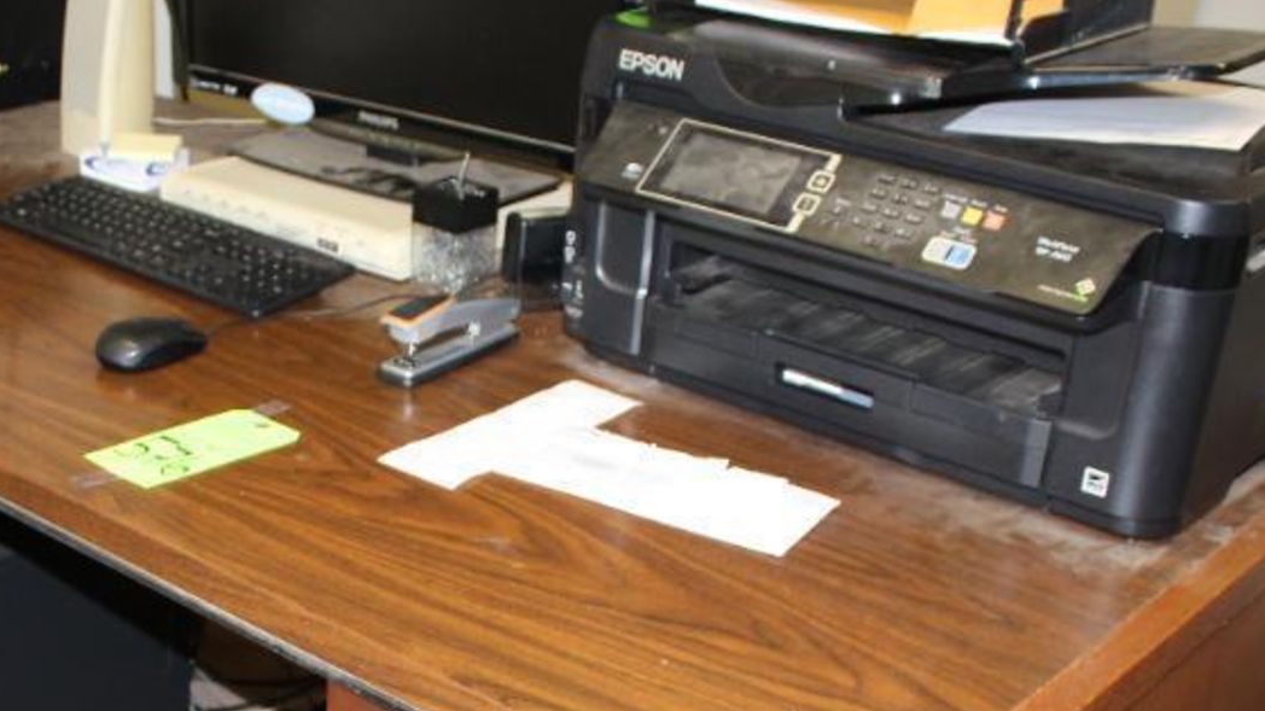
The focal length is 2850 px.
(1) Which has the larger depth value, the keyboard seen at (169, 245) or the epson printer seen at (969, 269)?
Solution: the keyboard
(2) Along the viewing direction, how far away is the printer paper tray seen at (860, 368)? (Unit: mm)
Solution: 2293mm
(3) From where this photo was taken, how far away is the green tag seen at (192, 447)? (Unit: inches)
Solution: 92.0in
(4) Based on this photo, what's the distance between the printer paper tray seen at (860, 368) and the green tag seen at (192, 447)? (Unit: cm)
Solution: 54.4cm
